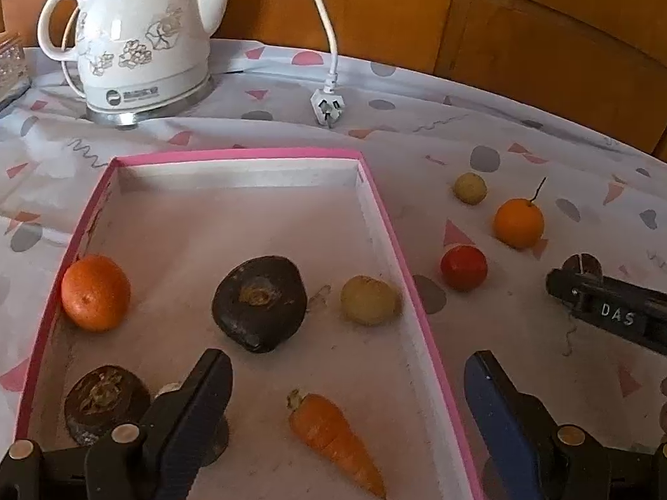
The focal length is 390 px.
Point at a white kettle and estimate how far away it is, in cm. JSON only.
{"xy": [134, 35], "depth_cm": 27.9}
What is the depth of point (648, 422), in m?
0.185
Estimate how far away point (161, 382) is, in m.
0.166
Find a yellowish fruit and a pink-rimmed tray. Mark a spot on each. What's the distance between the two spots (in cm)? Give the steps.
Yellowish fruit: at (368, 300), depth ~ 19.5 cm
Pink-rimmed tray: at (401, 276), depth ~ 20.3 cm
Offset in the image plane ~ 2.1 cm
Depth offset = 20.3 - 19.5 = 0.8 cm
Total distance = sqrt(offset in the image plane**2 + depth offset**2) = sqrt(2.1**2 + 0.8**2) = 2.2 cm
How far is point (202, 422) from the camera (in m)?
0.086
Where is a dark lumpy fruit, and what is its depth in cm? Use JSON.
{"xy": [258, 302], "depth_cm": 17.8}
